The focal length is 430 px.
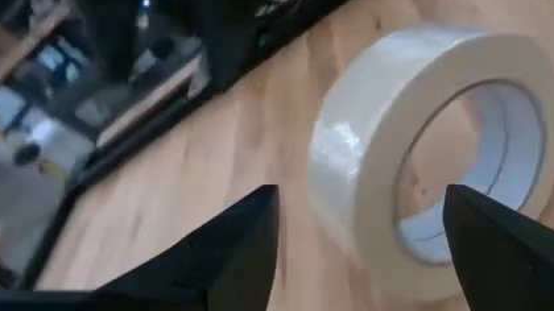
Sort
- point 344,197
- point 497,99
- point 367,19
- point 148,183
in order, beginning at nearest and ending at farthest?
1. point 344,197
2. point 497,99
3. point 367,19
4. point 148,183

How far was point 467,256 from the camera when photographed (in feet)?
0.305

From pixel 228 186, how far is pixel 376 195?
284 millimetres

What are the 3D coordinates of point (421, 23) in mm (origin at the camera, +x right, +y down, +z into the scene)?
(123, -113, 347)

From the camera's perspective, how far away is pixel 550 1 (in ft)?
0.842

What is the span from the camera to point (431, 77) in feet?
0.438

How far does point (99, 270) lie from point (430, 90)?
1.524 ft

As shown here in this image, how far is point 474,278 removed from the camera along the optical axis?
0.296ft

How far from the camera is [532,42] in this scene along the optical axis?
0.145 meters

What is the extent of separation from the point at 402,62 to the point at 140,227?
419 mm

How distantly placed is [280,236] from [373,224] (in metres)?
0.179

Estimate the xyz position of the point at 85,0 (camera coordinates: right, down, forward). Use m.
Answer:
(-0.089, -0.073, 0.208)

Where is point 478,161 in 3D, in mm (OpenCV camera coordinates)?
(100, 3, 201)

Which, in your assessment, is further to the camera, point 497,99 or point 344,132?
point 497,99

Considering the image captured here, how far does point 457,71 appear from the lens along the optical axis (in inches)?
5.36

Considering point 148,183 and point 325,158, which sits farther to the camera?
point 148,183

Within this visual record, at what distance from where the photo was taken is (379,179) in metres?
0.139

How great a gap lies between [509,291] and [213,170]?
394 mm

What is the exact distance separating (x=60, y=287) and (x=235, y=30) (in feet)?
1.607

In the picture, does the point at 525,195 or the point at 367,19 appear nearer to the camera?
the point at 525,195

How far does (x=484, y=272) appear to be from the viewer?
0.279 ft

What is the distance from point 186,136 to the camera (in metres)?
0.563

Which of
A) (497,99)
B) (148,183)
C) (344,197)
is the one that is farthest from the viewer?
(148,183)
